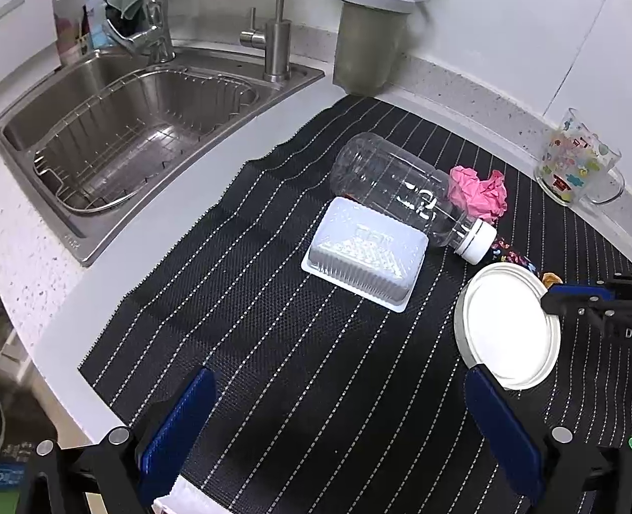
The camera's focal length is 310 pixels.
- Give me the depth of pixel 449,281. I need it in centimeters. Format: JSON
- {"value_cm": 21.9}
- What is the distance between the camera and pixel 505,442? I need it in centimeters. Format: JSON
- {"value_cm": 6.5}
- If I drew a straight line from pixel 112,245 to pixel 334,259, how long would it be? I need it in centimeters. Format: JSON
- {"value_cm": 18.8}
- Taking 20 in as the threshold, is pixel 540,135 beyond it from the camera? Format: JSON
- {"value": false}
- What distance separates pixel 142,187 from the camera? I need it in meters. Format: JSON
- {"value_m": 0.252}
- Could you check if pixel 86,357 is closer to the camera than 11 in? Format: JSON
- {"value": true}
